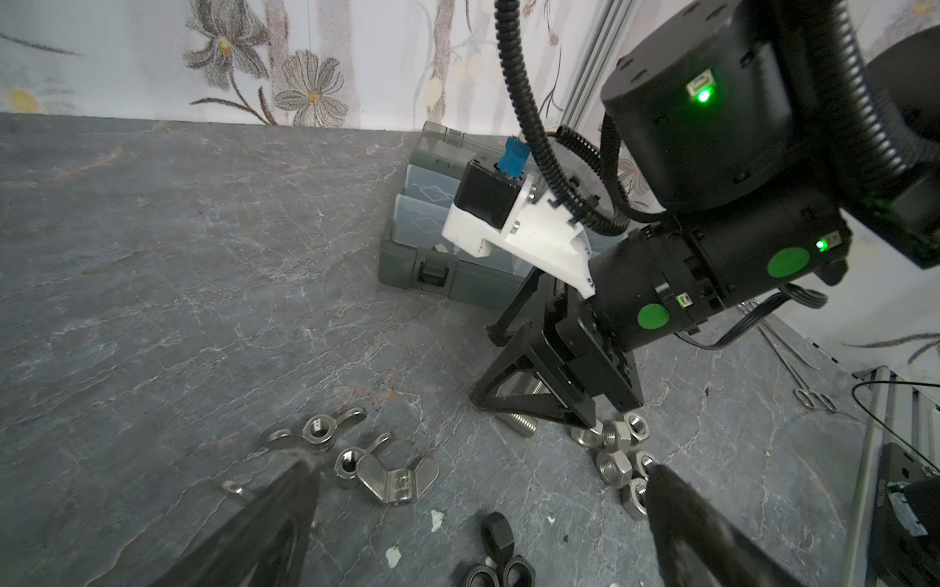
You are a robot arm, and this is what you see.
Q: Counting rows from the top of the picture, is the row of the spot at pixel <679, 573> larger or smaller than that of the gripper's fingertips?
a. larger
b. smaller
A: a
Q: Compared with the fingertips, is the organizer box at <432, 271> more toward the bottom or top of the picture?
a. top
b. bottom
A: a
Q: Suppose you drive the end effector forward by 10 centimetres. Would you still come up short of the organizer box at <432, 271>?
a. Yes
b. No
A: a
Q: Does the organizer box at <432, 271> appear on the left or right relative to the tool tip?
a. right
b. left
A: b
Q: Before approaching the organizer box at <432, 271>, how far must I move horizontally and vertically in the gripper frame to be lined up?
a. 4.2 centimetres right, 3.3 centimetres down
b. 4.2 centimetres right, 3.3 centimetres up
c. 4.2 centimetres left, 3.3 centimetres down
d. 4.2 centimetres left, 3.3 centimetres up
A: c
